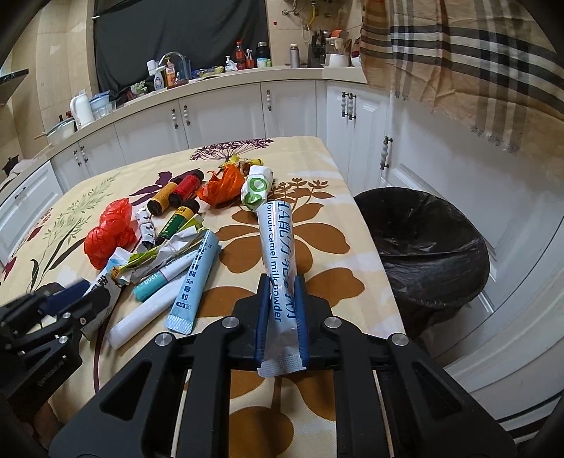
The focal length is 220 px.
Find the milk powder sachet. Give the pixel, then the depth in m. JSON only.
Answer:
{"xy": [278, 254], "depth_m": 0.117}

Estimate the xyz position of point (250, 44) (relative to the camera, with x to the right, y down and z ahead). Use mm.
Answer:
(-245, -1361, 1182)

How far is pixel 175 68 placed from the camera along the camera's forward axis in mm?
1151

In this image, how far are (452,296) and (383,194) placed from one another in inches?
9.06

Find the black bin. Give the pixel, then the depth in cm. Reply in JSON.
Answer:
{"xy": [423, 246], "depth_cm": 38.2}

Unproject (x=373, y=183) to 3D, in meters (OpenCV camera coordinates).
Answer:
(0.343, -0.167, 0.766)

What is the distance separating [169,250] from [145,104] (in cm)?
113.1

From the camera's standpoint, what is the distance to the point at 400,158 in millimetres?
568

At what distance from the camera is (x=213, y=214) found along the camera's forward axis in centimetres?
23.4

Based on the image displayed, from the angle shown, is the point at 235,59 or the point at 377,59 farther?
the point at 235,59

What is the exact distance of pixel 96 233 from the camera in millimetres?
162

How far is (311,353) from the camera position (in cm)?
6.3

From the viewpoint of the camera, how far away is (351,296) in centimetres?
14.4

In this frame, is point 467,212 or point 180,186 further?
point 467,212

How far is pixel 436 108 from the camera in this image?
0.30 meters

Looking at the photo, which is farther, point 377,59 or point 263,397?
point 377,59

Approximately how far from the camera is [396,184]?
0.62 metres

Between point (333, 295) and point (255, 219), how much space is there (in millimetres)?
113

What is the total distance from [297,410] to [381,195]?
0.39 m
